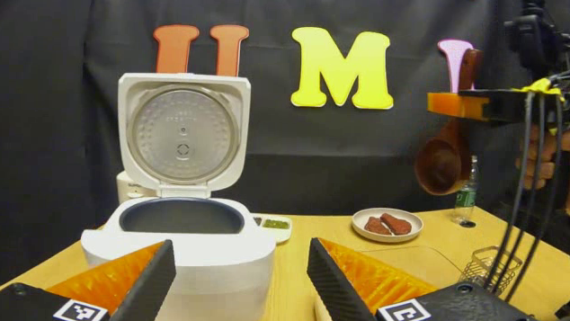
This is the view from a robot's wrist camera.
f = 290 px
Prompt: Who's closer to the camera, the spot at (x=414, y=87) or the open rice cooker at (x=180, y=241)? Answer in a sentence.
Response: The nearer to the camera, of the spot at (x=414, y=87) and the open rice cooker at (x=180, y=241), is the open rice cooker at (x=180, y=241).

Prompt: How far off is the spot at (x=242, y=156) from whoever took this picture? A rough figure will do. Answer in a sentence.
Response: Looking through the camera, the spot at (x=242, y=156) is about 20 in away.

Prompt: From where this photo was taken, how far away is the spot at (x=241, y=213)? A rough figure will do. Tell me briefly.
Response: The spot at (x=241, y=213) is at a depth of 18 in.

